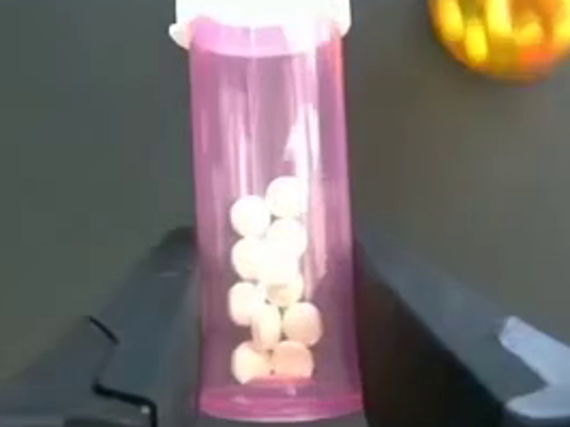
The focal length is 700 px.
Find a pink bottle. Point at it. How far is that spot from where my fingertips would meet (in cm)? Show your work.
Where the fingertips would meet: at (290, 268), depth ≈ 10.9 cm
Pink bottle: at (262, 1), depth ≈ 9.5 cm
Ahead = object depth − fingertip depth = 9.5 − 10.9 = -1.4 cm
Right of the fingertips ≈ -0.5 cm
Down from the fingertips ≈ -3.9 cm
Straight-line distance = √(ahead² + right² + down²) = √((-1.4)² + (-0.5)² + (-3.9)²) = 4.2 cm
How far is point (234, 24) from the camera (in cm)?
9.6
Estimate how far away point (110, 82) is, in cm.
19.0
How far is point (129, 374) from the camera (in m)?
0.064
